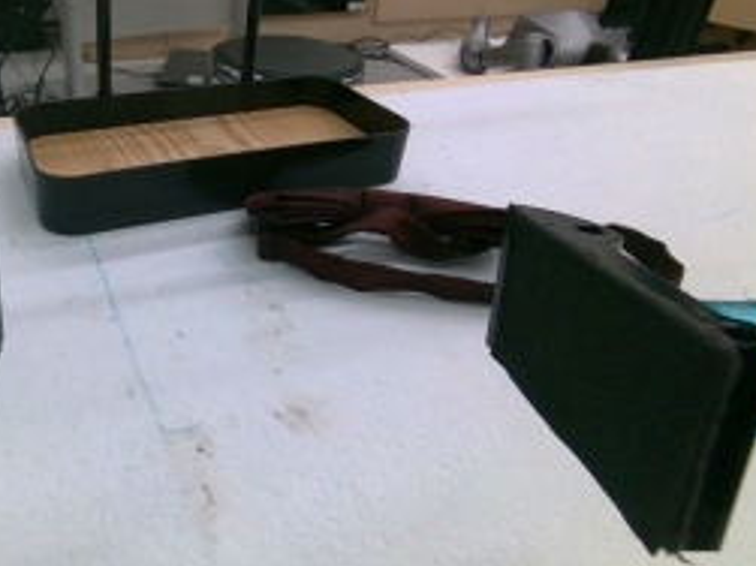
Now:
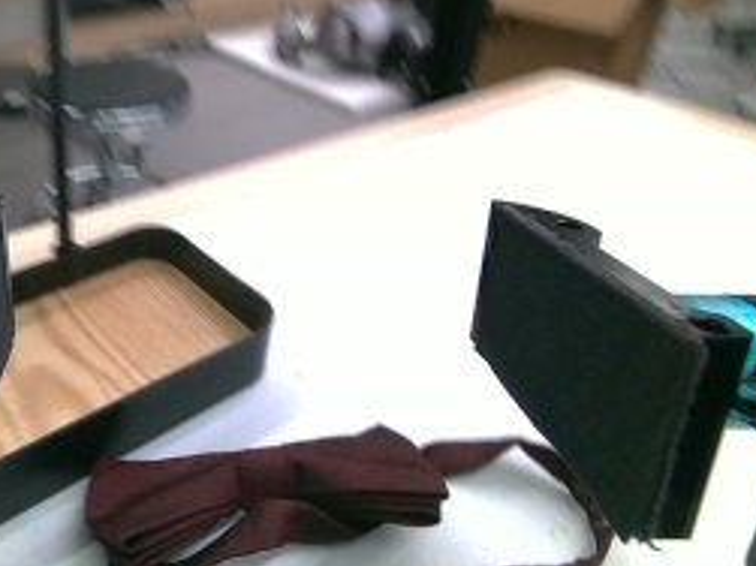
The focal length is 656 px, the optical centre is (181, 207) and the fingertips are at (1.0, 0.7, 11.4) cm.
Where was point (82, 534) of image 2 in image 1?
[242, 230]
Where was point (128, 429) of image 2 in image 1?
[283, 183]
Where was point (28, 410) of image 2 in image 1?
[195, 150]
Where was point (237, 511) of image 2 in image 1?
[359, 212]
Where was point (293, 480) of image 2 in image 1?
[406, 205]
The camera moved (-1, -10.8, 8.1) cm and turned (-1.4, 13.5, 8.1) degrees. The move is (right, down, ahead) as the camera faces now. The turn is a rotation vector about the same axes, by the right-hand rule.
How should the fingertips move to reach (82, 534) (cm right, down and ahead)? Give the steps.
Same point in image 1: (242, 230)
Lens distortion: small
With the camera's turn undone = (242, 230) rotated by (1.4, -13.5, -8.1) degrees = (89, 216)
Parallax in y = 216 - 534 = -318 px
Pixels from centre = 216 - 207 = 9 px
Depth = (focal length * move down - pixels from centre * move ahead) / parallax = (656 * (-10.8) - 9 * 8.1) / (-318) = (-7084.8 - 72.9) / (-318) = -7157.7 / (-318) = 22.5 cm
Right of the camera = (x - centre x) * depth / focal length = (82 - 181) * 22.5 / 656 = -3.4 cm
Down from the camera = (y - centre y) * depth / focal length = (534 - 207) * 22.5 / 656 = 11.2 cm
Offset = (right, down, depth) - fingertips = (-3.4, 11.2, 22.5) - (1.0, 0.7, 11.4) = (-4.4, 10.5, 11.1) cm
Would closing now pinch that exact spot? no
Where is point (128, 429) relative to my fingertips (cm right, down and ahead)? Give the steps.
Same point in image 1: (283, 183)
Lens distortion: small
With the camera's turn undone = (283, 183) rotated by (1.4, -13.5, -8.1) degrees = (123, 164)
Parallax in y = 164 - 429 = -265 px
Pixels from centre = 164 - 207 = -43 px
Depth = (focal length * move down - pixels from centre * move ahead) / parallax = (656 * (-10.8) - (-43) * 8.1) / (-265) = (-7084.8 - (-348.3)) / (-265) = -6736.5 / (-265) = 25.4 cm
Right of the camera = (x - centre x) * depth / focal length = (128 - 181) * 25.4 / 656 = -2.1 cm
Down from the camera = (y - centre y) * depth / focal length = (429 - 207) * 25.4 / 656 = 8.6 cm
Offset = (right, down, depth) - fingertips = (-2.1, 8.6, 25.4) - (1.0, 0.7, 11.4) = (-3.1, 7.9, 14.0) cm
Would closing now pinch that exact spot? no
